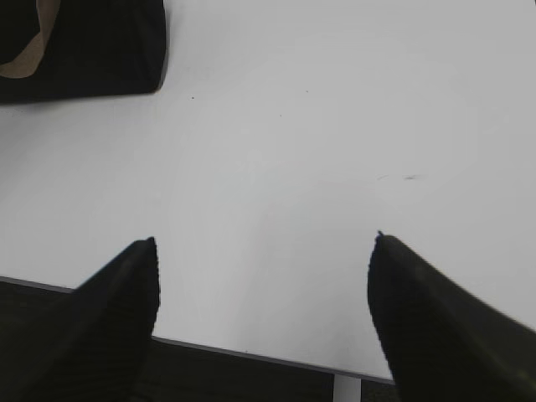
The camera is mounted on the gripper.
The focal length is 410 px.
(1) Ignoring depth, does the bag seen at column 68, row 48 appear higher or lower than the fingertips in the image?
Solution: Higher.
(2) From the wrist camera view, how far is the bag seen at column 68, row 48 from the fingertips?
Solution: 366mm.
